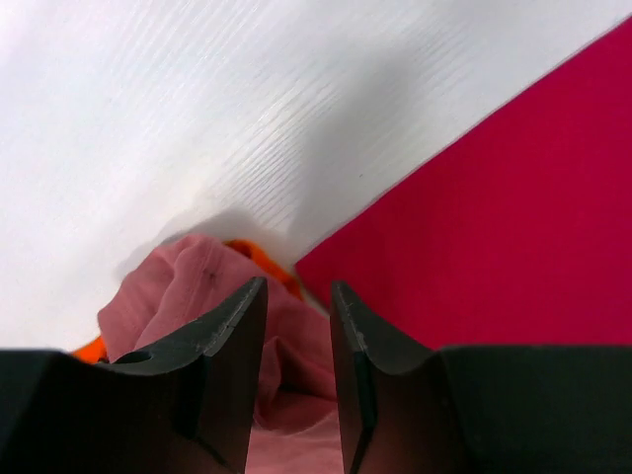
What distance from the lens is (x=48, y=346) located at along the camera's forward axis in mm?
226

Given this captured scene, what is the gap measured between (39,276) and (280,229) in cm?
14.1

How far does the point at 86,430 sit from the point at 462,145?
0.505ft

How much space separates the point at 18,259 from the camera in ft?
0.682

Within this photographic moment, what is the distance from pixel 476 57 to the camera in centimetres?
14.3

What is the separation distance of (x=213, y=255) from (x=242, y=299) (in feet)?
0.142

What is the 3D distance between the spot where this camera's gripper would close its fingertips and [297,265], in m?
0.034

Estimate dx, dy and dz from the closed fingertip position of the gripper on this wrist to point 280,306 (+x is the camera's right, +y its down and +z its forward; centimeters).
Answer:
(-0.8, 1.0, 1.4)

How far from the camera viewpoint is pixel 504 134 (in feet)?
0.494

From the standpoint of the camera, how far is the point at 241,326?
10.6 centimetres

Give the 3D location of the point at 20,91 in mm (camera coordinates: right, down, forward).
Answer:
(-134, -70, 174)

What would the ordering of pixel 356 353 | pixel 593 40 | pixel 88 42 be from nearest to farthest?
1. pixel 356 353
2. pixel 593 40
3. pixel 88 42

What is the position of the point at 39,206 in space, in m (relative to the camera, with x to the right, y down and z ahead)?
(-0.139, -0.019, 0.194)

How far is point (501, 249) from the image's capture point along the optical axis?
0.546 feet

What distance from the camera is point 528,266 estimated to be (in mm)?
167

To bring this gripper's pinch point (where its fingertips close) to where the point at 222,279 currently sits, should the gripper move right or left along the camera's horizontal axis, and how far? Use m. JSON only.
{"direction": "left", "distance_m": 0.030}

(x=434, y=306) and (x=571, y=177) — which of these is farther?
(x=434, y=306)

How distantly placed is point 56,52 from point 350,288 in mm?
162

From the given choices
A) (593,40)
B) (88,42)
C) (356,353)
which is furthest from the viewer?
(88,42)

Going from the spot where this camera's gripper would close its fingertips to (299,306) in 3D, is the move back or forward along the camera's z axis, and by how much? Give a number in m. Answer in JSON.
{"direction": "forward", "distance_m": 0.019}

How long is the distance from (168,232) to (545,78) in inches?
6.79

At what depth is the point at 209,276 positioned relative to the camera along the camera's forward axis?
0.501ft

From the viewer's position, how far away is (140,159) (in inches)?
6.96

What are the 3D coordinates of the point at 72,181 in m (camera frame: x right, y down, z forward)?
(-0.117, -0.030, 0.186)

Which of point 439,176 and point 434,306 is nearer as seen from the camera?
point 439,176

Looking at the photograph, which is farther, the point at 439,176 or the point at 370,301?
the point at 370,301

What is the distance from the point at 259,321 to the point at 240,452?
0.043 metres
